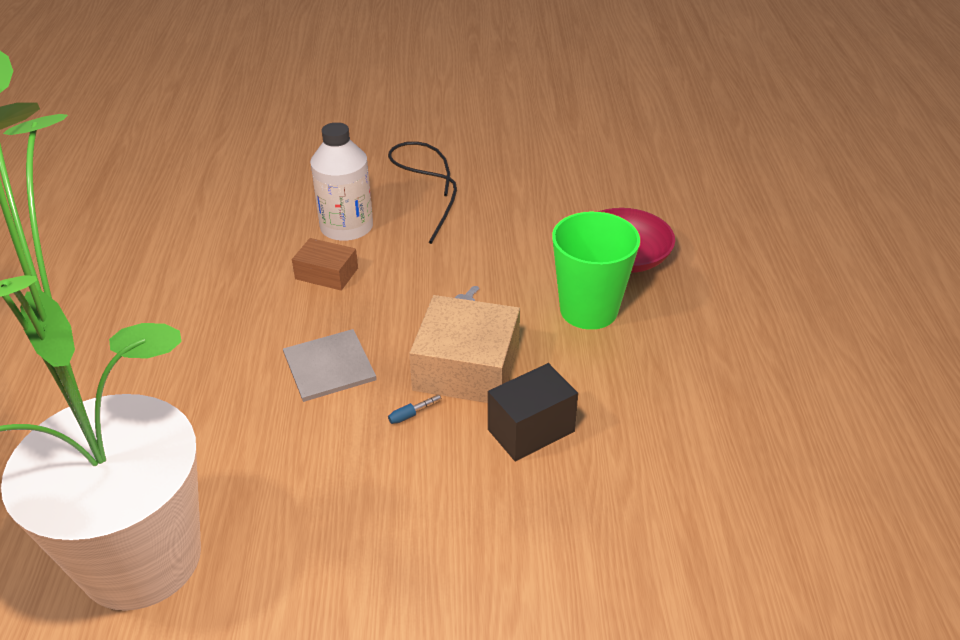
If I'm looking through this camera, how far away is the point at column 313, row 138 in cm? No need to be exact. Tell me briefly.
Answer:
127cm from the camera.
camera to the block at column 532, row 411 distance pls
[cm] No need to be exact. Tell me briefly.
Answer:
Roughly 83cm.
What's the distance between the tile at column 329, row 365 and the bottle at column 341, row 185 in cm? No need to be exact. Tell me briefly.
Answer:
23cm or so.
